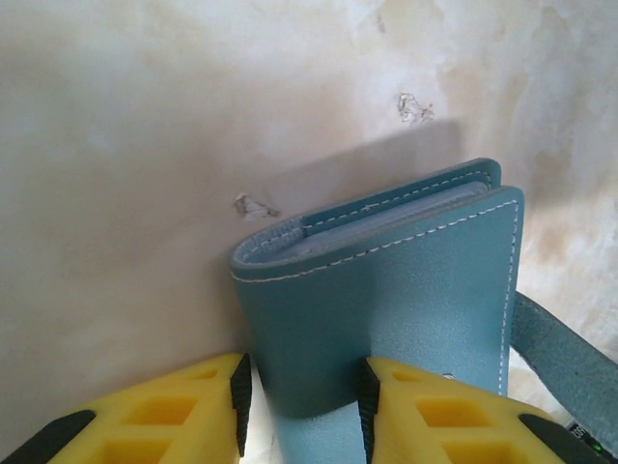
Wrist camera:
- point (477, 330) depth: 0.104 m
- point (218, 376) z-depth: 0.078 m
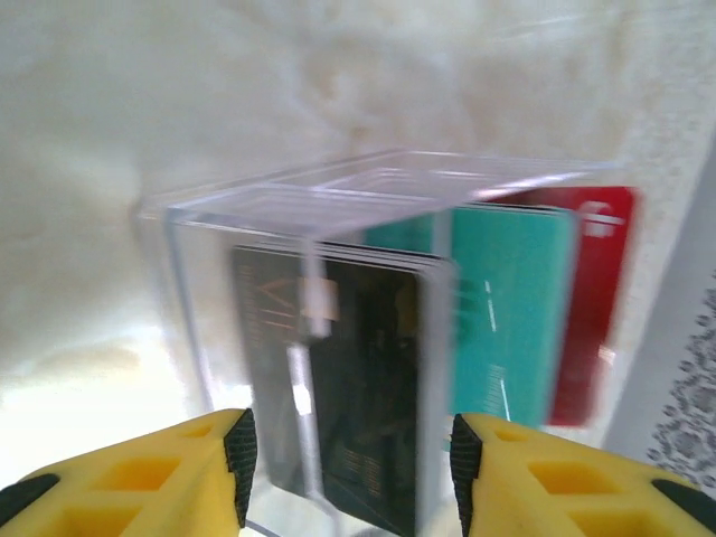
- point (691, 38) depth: 0.348 m
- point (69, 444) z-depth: 0.109 m
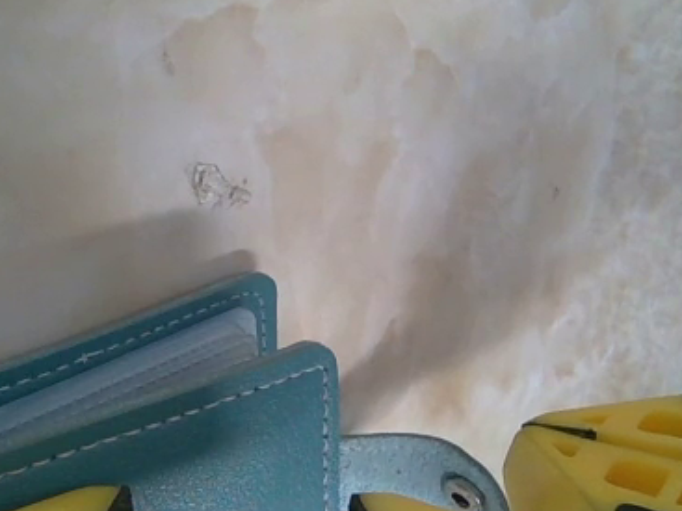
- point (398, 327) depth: 0.188 m
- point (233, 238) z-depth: 0.133 m
